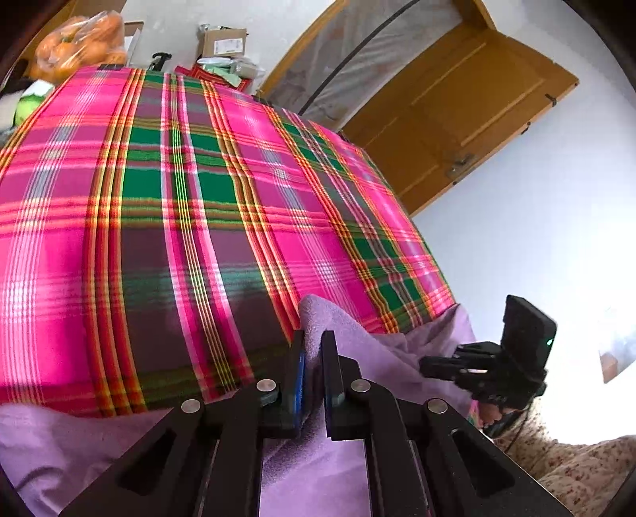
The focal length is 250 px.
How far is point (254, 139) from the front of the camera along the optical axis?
30.7 centimetres

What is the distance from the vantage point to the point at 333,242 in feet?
0.962

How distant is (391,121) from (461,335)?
1523mm

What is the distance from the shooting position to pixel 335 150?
488 millimetres

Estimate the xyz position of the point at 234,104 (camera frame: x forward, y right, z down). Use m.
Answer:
(0.332, -0.141, -0.290)

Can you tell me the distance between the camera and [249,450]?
5.0 cm

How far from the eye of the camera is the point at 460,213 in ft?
4.095

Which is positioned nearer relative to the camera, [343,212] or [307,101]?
[343,212]

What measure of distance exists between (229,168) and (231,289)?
0.144 metres

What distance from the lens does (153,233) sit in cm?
15.4

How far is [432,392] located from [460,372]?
5.6 cm

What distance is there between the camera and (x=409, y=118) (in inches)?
49.48

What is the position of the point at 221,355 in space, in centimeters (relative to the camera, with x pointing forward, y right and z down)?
(14.7, -6.3, 5.4)

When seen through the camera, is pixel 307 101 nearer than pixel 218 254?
No

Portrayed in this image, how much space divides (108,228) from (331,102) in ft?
6.219

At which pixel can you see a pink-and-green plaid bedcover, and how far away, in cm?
(191, 191), 19.4 cm

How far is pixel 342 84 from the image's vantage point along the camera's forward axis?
4.577 ft

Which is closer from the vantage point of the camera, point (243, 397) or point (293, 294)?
point (243, 397)
